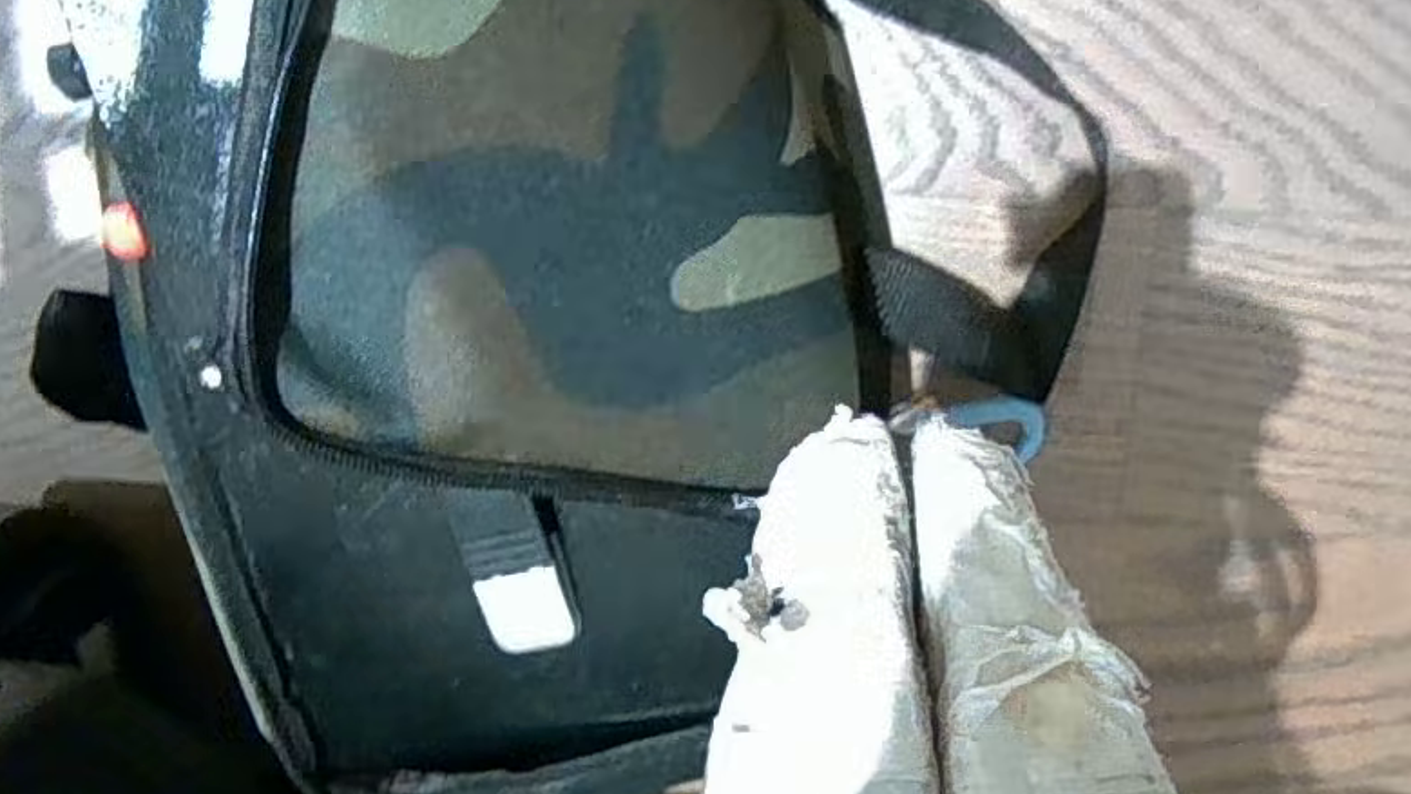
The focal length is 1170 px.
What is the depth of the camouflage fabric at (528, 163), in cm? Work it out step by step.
Physical size: about 14.1 cm
Edge pixels: (300, 145), (829, 187)
Size in the image = sqrt((829 - 300)^2 + (187 - 145)^2) = 531 px
Distance from the camera = focal length * physical size / size in the image = 1170 * 14.1 / 531 = 31.1 cm
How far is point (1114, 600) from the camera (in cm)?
51.0
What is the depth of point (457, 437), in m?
0.291
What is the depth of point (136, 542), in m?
0.515
